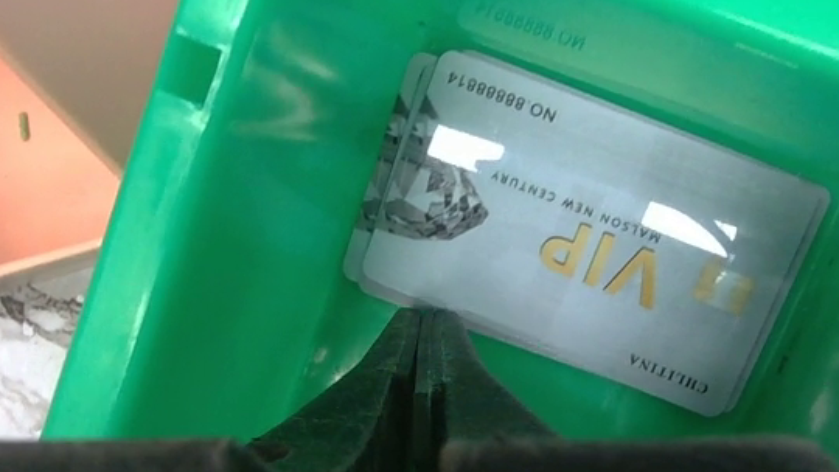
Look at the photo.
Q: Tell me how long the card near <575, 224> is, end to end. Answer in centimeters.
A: 8.9
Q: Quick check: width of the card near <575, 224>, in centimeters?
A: 5.6
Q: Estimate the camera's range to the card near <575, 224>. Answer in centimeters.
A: 14.6
